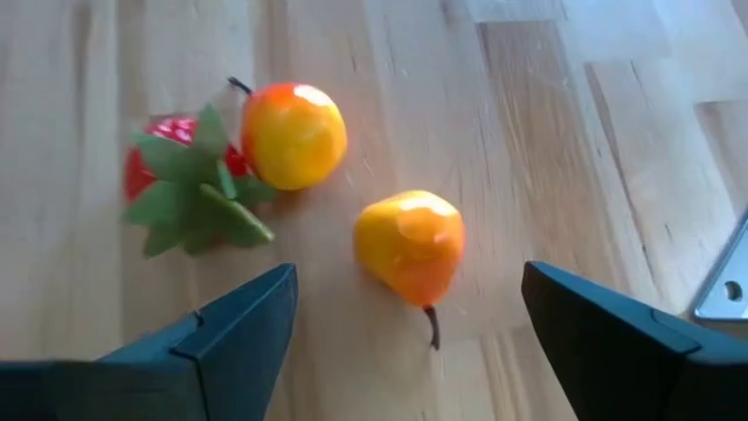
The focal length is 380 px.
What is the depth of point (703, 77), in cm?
16.4
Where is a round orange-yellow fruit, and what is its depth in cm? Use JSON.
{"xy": [292, 133], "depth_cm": 10.4}
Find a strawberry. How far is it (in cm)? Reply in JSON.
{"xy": [175, 181], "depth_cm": 9.7}
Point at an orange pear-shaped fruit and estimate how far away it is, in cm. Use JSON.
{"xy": [408, 244], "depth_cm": 9.9}
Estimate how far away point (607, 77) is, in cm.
15.6
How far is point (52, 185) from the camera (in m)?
0.11
